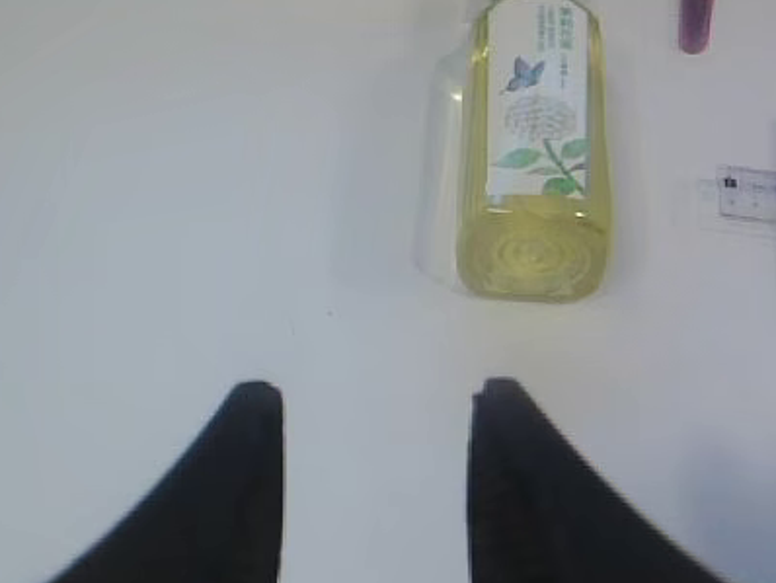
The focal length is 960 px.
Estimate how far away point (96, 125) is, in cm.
47.4
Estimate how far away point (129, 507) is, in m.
0.355
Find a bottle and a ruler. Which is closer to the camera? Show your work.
Bottle: at (537, 195), depth ≈ 36.4 cm
Ruler: at (753, 195), depth ≈ 43.5 cm
Compare the depths: 36.4 < 43.5
Answer: bottle
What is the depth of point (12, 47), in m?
0.510
